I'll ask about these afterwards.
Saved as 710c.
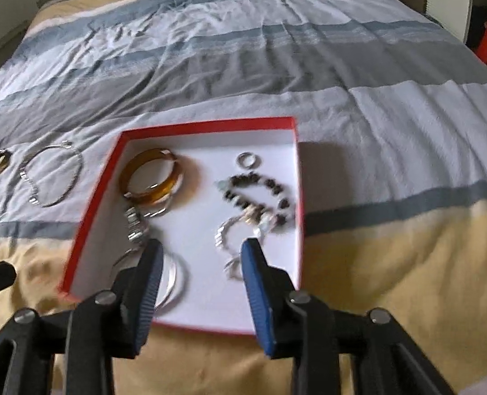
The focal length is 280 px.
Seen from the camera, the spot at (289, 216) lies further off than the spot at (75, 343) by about 19.5 centimeters.
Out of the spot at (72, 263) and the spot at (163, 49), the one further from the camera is the spot at (163, 49).
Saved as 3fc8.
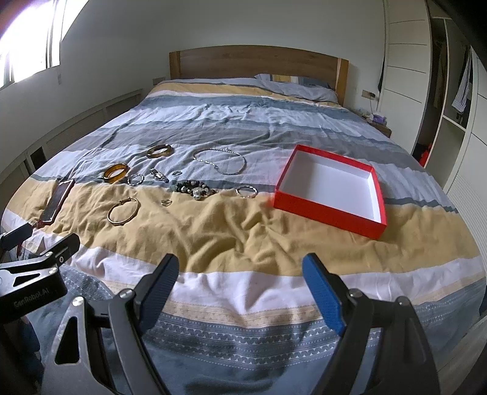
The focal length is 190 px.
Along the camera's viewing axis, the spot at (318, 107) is 107.1 centimeters out.
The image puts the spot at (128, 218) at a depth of 27.4 centimeters.
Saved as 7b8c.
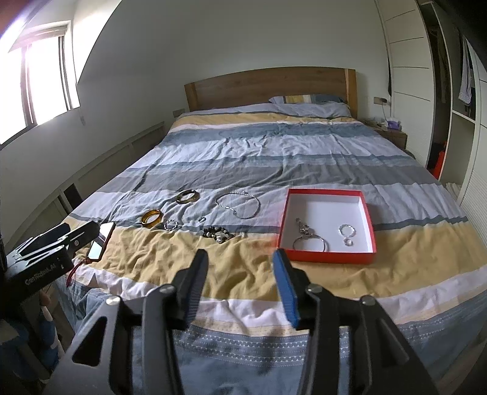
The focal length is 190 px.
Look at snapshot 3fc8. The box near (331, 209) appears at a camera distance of 26.7 centimeters.
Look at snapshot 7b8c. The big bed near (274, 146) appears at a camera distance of 88.9 centimeters.
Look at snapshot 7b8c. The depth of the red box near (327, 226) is 40.7 centimeters.
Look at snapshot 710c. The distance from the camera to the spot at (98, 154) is 33.8 centimeters.
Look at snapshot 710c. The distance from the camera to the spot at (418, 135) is 27.5 centimeters.
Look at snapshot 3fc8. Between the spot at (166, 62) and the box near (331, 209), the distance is 221.7 centimeters.
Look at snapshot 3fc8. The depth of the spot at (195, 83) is 132.2 centimeters.
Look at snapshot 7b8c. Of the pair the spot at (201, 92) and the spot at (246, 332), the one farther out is the spot at (201, 92).
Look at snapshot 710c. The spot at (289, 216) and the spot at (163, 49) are 47.0 centimeters apart.
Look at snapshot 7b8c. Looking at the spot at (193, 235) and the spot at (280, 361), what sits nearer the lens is the spot at (280, 361).
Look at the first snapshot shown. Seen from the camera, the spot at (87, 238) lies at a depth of 24.3 centimeters.
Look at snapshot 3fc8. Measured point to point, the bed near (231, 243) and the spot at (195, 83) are 157.1 centimeters apart.
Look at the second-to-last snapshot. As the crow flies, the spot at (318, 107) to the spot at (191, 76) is 133.5 centimeters.
